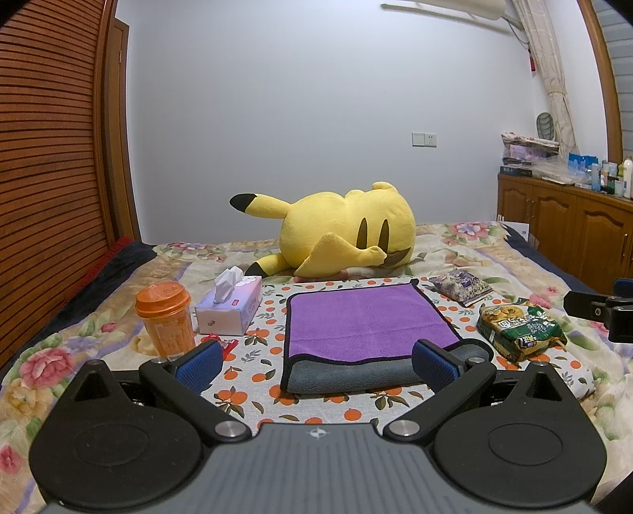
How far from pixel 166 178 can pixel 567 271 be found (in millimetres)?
2531

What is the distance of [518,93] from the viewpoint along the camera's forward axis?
1.52 metres

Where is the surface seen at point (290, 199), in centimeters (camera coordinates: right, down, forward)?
(-17.9, -47.3, 181.8)

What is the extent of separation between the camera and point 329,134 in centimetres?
168.3

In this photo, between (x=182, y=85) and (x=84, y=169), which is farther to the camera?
(x=182, y=85)

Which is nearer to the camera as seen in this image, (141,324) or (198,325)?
(198,325)

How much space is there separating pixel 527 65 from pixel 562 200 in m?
1.32

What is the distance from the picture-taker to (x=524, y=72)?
4.747ft

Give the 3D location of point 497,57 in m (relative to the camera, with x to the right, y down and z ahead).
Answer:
(1.336, -1.613, 1.435)

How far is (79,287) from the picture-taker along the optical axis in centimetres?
63.0

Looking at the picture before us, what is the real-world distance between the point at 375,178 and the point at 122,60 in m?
2.01

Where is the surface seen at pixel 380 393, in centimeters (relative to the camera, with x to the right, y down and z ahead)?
(8.2, 15.8, 36.2)

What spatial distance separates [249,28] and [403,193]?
5.040 feet

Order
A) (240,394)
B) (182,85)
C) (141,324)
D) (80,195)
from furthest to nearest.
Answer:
1. (182,85)
2. (80,195)
3. (141,324)
4. (240,394)

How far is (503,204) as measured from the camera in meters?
1.78

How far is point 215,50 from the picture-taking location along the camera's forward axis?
1422 mm

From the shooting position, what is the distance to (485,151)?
171.2 cm

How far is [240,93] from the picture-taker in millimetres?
1554

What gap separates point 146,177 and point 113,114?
0.54 metres

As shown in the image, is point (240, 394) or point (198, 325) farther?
point (198, 325)

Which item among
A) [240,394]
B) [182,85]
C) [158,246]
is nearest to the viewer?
[240,394]

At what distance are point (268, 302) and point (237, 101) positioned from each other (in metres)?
1.53

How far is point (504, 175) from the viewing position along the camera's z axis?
169.1 cm
